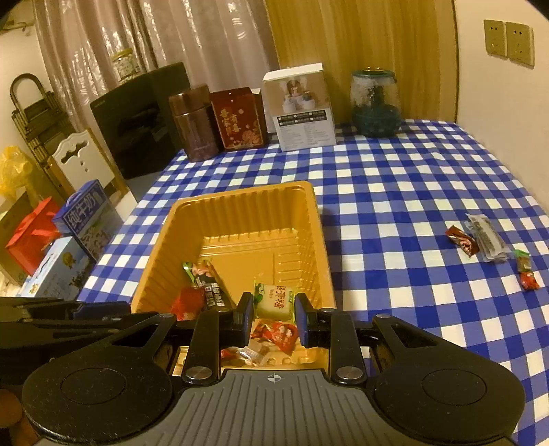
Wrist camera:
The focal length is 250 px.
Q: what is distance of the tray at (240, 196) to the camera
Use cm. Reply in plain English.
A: It's about 37 cm away.
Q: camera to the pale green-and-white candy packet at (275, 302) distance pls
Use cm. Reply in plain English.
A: That's 14 cm.
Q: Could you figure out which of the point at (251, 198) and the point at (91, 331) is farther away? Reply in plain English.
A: The point at (251, 198) is deeper.
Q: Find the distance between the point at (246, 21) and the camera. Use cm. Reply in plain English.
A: Somewhere near 102 cm.
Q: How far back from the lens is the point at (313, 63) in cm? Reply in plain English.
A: It's roughly 49 cm from the lens.
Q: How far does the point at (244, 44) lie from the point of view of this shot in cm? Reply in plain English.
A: I'd estimate 114 cm.
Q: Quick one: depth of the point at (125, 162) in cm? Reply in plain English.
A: Approximately 88 cm.
